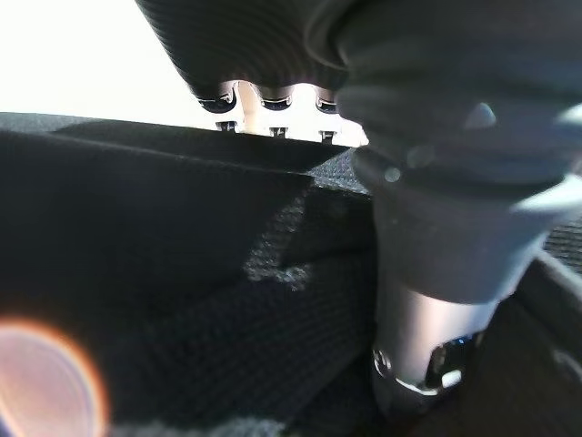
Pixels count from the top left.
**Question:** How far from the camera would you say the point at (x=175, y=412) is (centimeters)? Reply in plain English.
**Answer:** Measured from the camera, the point at (x=175, y=412) is 6.0 centimeters away.

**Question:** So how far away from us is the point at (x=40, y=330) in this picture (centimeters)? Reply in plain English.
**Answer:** Relative to the camera, the point at (x=40, y=330) sits at a depth of 6.8 centimeters.

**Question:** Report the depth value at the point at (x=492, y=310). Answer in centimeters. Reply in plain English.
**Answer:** Looking through the camera, the point at (x=492, y=310) is about 7.2 centimeters away.

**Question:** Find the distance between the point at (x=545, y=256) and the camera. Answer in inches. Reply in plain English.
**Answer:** The distance from the camera to the point at (x=545, y=256) is 2.9 inches.

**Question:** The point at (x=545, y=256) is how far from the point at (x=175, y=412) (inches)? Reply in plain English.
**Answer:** The vector from the point at (x=175, y=412) to the point at (x=545, y=256) has a length of 3.7 inches.

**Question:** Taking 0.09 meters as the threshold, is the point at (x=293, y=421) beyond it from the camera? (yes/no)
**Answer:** no

